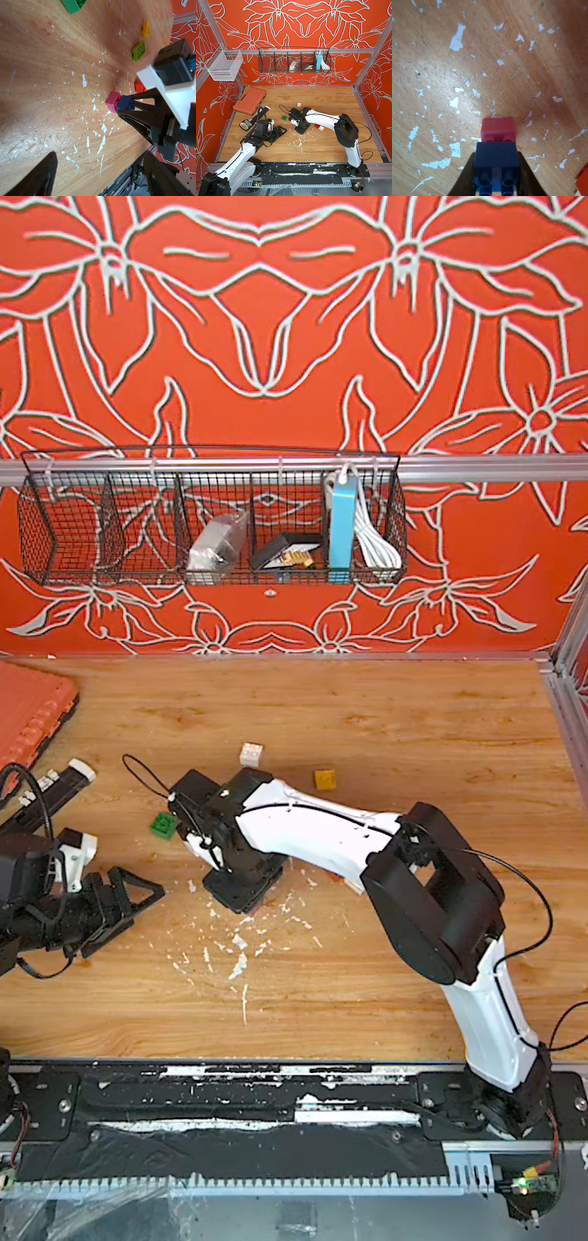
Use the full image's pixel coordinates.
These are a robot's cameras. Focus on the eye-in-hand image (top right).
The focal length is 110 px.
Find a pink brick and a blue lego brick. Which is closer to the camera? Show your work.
Pink brick: at (498, 128), depth ≈ 10.1 cm
Blue lego brick: at (496, 156), depth ≈ 7.9 cm
Comparison: 7.9 < 10.1
Closer to the camera: blue lego brick
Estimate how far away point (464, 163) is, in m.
0.139
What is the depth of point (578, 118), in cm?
11.6
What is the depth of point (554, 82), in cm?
10.1
